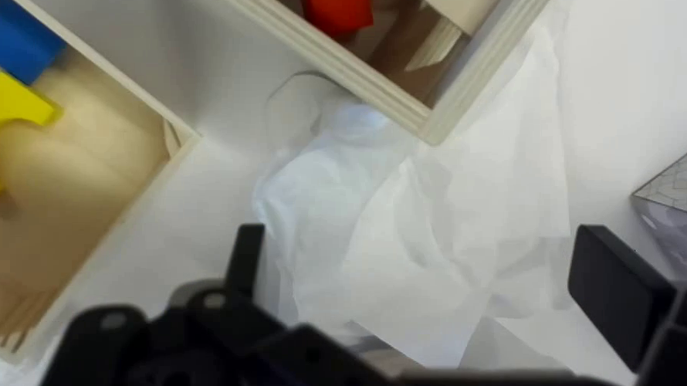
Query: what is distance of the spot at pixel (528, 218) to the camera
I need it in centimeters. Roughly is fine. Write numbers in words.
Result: Thirty-five centimetres
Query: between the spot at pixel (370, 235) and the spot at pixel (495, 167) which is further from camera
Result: The spot at pixel (495, 167)
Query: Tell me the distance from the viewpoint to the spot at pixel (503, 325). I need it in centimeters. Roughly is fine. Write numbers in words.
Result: Thirty-eight centimetres
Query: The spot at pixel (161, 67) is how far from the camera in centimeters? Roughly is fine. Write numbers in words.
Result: Thirty centimetres
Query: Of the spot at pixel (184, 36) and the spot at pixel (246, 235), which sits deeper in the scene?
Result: The spot at pixel (184, 36)
